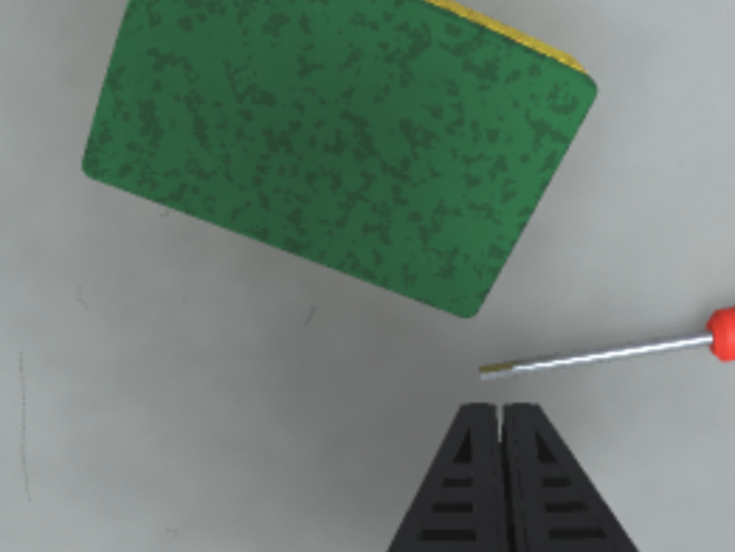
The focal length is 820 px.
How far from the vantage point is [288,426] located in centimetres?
26.3

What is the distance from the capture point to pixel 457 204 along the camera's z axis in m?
0.20

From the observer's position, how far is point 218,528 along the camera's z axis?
287mm

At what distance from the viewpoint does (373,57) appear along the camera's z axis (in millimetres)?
180

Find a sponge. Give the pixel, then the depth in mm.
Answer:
(330, 108), 186 mm

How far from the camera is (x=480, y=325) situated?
242mm

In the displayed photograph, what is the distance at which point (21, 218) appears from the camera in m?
0.23

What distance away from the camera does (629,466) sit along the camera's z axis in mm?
267
